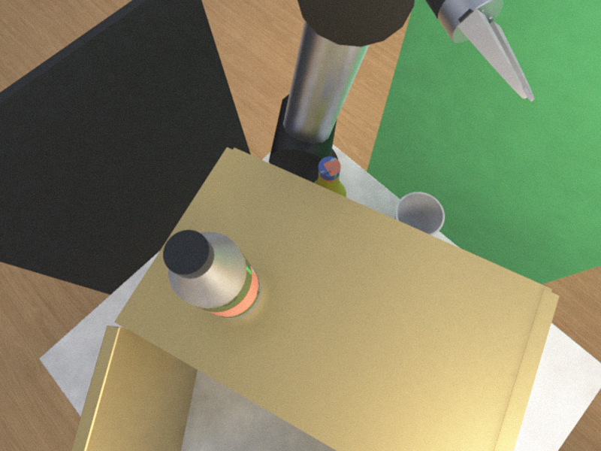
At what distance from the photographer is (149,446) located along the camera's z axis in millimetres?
478

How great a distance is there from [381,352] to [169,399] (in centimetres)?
33.7

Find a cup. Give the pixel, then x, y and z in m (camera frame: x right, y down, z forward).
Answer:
(421, 212), at (0.223, -0.024, 0.693)

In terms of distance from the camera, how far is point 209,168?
1229 mm

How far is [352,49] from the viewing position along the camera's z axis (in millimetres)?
396

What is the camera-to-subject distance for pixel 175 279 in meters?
0.266

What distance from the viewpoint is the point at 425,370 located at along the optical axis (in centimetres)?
35.2

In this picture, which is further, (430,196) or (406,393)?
(430,196)

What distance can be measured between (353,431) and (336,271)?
0.147 metres

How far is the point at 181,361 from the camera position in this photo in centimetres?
56.0

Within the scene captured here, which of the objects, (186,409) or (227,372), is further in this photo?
(186,409)

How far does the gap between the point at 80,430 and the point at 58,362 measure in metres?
0.387

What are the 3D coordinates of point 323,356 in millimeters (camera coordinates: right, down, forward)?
(22, 126, 359)

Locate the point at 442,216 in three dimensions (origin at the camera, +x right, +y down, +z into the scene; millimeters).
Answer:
(241, -16, 634)

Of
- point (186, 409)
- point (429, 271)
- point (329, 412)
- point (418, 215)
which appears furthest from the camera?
point (418, 215)

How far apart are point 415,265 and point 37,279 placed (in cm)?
168.7

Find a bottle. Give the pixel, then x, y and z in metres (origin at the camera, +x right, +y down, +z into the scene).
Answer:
[212,273], at (-0.061, 0.033, 0.257)

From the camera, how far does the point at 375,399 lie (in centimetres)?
34.5

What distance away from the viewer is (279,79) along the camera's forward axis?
184.1 centimetres
